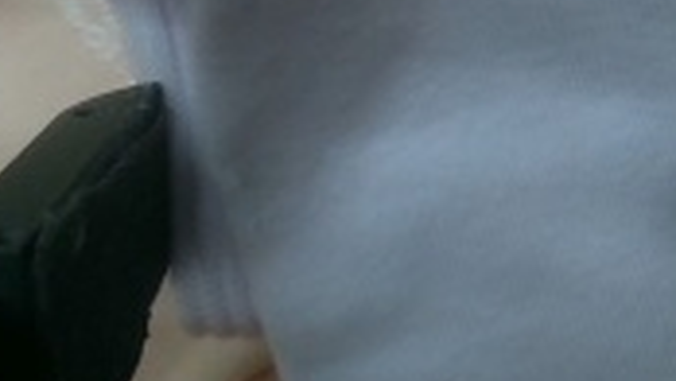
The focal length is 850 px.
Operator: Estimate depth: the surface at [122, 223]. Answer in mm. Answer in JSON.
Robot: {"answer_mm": 82}
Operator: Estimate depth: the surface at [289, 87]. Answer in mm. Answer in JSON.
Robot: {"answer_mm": 92}
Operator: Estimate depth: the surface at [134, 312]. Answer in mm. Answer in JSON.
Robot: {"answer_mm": 85}
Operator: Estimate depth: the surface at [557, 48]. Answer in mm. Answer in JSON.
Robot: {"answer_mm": 89}
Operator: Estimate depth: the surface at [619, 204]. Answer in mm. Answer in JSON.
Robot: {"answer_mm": 93}
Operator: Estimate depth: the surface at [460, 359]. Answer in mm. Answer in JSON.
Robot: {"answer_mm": 95}
